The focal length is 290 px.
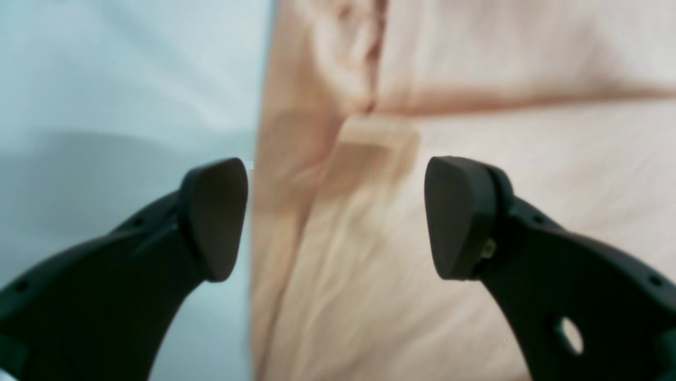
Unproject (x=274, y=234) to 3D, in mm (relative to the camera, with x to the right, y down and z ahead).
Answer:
(-39, 24, 164)

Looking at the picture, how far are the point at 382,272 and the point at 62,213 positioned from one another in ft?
0.620

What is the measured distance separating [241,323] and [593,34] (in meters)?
0.246

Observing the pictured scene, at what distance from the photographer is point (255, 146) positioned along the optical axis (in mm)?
154

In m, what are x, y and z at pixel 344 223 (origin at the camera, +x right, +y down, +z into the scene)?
(0.000, 0.017, 0.162)

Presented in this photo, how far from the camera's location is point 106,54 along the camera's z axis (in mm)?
148

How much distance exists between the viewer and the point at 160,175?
0.158 meters

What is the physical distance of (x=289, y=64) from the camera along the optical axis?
14.6 cm

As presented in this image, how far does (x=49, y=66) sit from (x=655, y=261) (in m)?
0.360

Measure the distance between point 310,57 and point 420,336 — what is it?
173 mm

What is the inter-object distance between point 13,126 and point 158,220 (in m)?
0.170

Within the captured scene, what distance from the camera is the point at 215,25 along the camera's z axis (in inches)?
5.65

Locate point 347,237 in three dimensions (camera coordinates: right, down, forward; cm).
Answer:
(0.2, 2.5, 16.3)

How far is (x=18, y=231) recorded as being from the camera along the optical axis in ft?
0.544

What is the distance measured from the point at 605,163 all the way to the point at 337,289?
16.4 centimetres

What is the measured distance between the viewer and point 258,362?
0.588 ft

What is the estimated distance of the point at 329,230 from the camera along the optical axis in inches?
6.41

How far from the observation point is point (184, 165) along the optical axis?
6.17 inches
